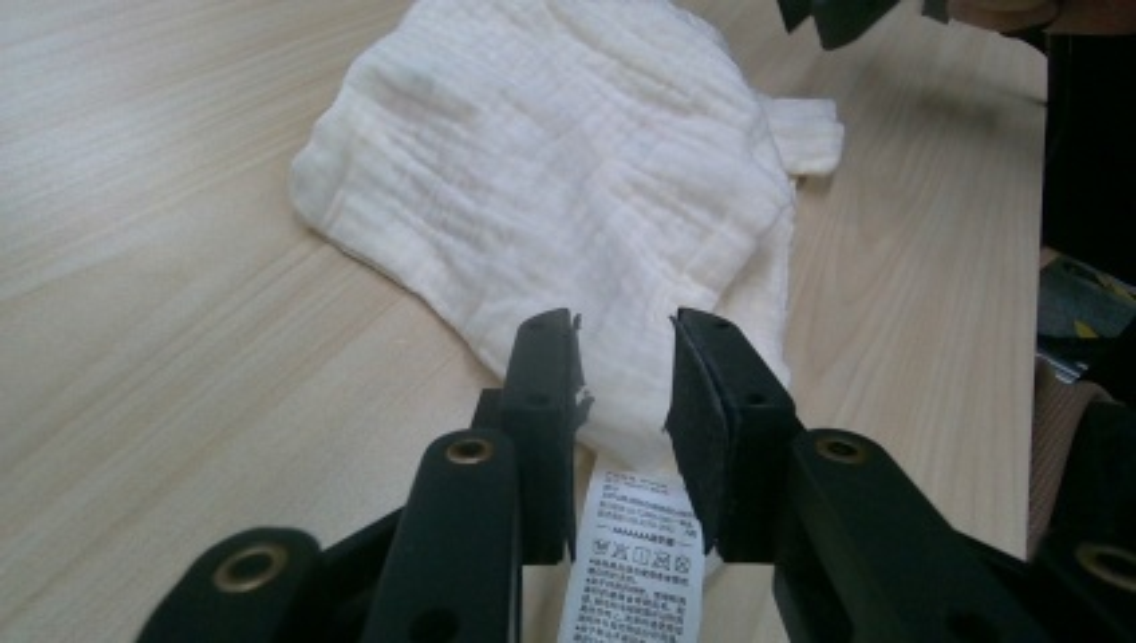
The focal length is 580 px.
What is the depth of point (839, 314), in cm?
21.0
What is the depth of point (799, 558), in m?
0.070
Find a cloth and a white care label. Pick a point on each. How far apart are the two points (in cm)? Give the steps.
Cloth: pixel (545, 164), depth: about 18.3 cm
White care label: pixel (633, 601), depth: about 13.5 cm
Gap across the image: about 11.7 cm
Depth gap = 18.3 - 13.5 = 4.8 cm
Total distance = sqrt(gap across the image^2 + depth gap^2) = sqrt(11.7^2 + 4.8^2) = 12.6 cm
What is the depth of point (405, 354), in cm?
16.4
